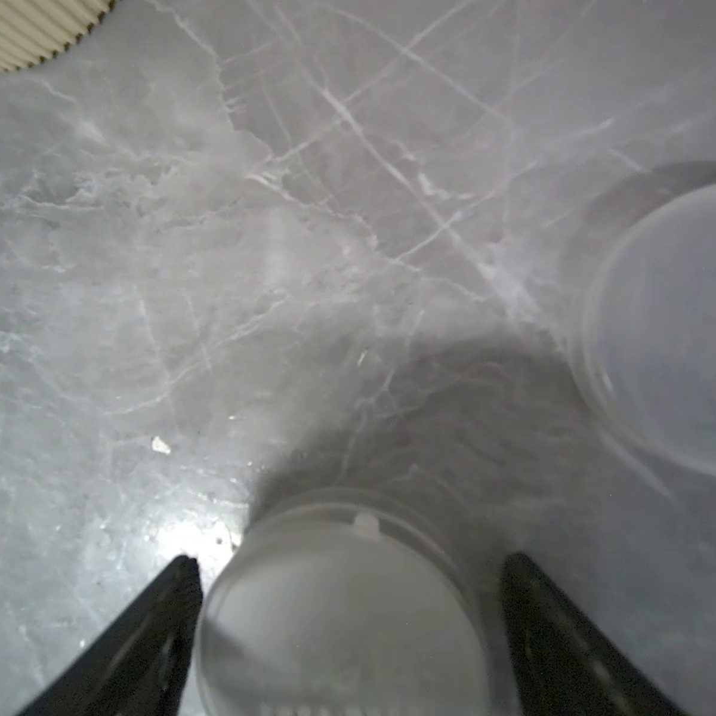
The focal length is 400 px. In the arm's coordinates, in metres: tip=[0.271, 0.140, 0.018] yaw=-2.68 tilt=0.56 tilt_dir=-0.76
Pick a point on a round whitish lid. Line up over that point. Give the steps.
Round whitish lid: at (343, 619)
Going straight down, the gripper lands at: (341, 577)
Gap right in the picture ≈ 0.004 m
Gap up in the picture ≈ 0.002 m
Picture right, in the arm's axes = (cos(yaw), sin(yaw)) = (cos(-2.68), sin(-2.68)) = (-0.895, -0.445)
Picture up, in the arm's axes = (-sin(yaw), cos(yaw)) = (0.445, -0.895)
Move = gap right × picture right + gap up × picture up = 0.004 × (-0.895, -0.445) + 0.002 × (0.445, -0.895) = (-0.003, -0.004) m
Target = tip + move = (0.271, 0.140) + (-0.003, -0.004) = (0.268, 0.136) m
Length of the move = √((-0.003)² + (-0.004)²) = 0.005 m
Already lined up (within 0.02 m)? 0.005 < 0.02, so yes
